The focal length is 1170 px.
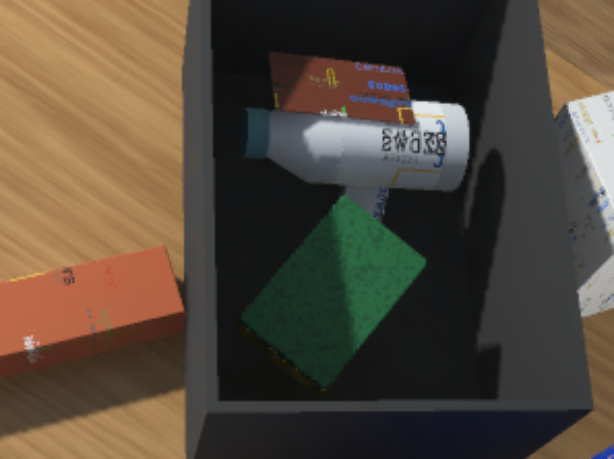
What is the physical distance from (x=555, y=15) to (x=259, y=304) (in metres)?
0.591

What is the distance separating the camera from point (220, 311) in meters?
0.764

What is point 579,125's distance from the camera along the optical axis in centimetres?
68.0

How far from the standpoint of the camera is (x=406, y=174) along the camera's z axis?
71.1 cm

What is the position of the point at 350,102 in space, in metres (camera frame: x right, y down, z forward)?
(0.026, -0.076, 0.703)

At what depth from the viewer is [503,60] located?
0.741 m

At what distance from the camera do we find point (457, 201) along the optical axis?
2.708ft

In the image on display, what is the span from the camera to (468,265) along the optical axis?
0.803m

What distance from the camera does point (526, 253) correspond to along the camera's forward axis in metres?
0.688

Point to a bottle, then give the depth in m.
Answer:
(362, 147), 0.696 m

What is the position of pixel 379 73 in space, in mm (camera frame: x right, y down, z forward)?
(45, -97, 730)

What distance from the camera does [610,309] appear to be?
0.813 metres

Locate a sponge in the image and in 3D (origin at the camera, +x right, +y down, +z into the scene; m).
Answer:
[329, 294], at (0.013, 0.038, 0.676)
